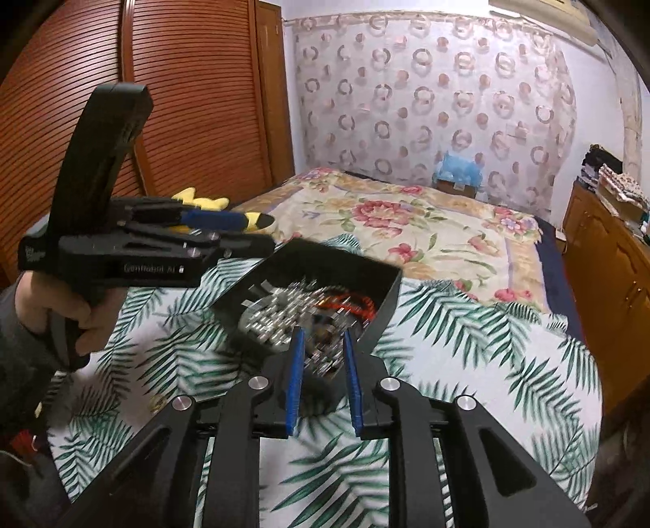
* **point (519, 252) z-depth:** 78.5 cm.
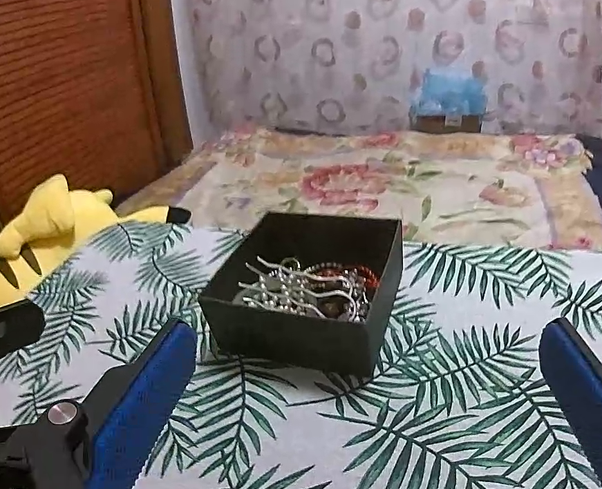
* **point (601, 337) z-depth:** 26.7 cm.
